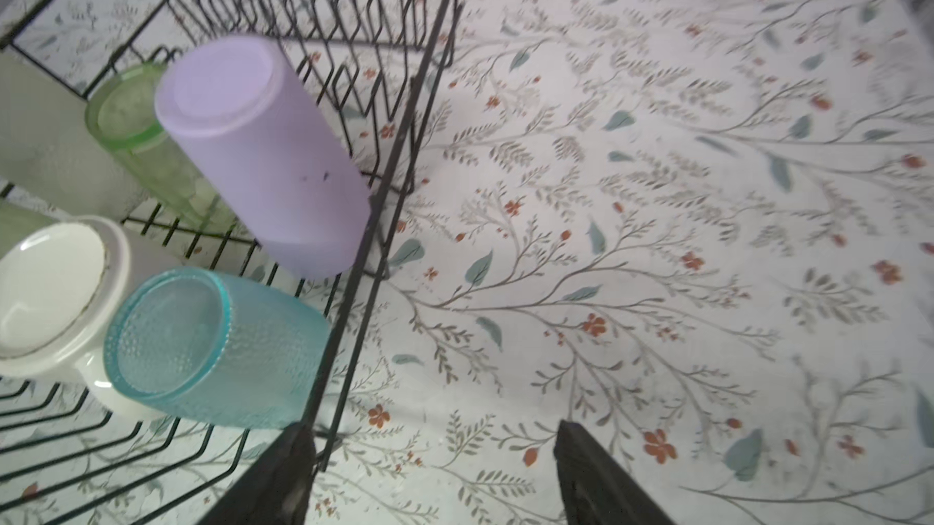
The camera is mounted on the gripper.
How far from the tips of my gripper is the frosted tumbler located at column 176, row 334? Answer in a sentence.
The Euclidean distance from the gripper fingertips to the frosted tumbler located at column 176, row 334 is 5.5 in.
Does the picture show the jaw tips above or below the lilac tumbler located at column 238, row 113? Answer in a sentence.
In the picture, the jaw tips are below the lilac tumbler located at column 238, row 113.
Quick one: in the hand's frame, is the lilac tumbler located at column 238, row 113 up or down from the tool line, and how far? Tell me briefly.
You'd move 2.7 in up.
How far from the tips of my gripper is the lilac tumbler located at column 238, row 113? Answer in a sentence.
The Euclidean distance from the gripper fingertips to the lilac tumbler located at column 238, row 113 is 5.7 in.
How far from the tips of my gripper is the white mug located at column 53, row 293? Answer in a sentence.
The Euclidean distance from the gripper fingertips to the white mug located at column 53, row 293 is 8.5 in.
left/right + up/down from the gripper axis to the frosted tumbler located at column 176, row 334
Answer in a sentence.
Move the gripper 4.7 in to the left and 0.8 in down.
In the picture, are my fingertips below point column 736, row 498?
No.
